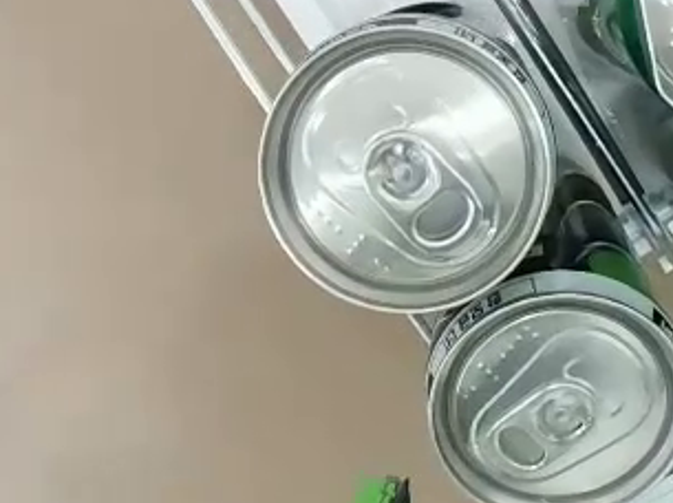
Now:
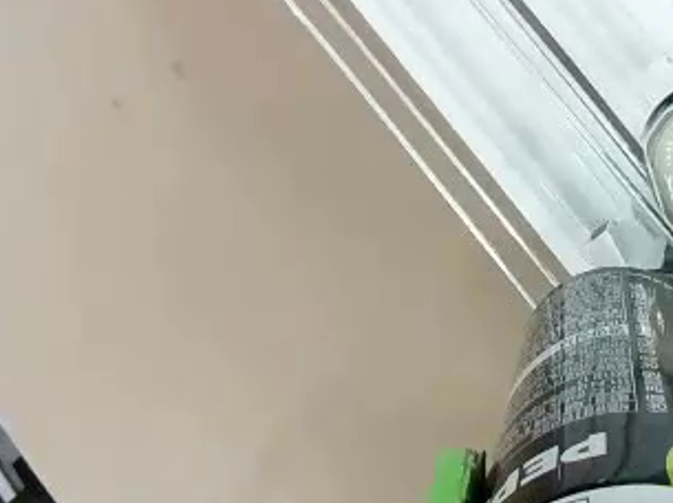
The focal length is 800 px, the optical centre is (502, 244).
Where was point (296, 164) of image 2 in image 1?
[15, 7]
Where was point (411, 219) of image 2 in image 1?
[170, 95]
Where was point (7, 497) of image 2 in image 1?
out of view
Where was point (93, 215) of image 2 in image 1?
out of view
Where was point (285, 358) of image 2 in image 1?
out of view
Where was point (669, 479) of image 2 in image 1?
on the gripper
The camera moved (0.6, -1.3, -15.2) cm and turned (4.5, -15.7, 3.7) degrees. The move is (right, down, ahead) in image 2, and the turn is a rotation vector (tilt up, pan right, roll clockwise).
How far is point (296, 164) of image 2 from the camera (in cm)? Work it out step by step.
Match in image 1: (15, 7)
Lens distortion: too large to triangulate
Depth by eye ≈ 46.8 cm
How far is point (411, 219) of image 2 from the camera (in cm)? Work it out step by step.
Match in image 1: (170, 95)
Lens distortion: too large to triangulate
Depth by eye ≈ 45.9 cm
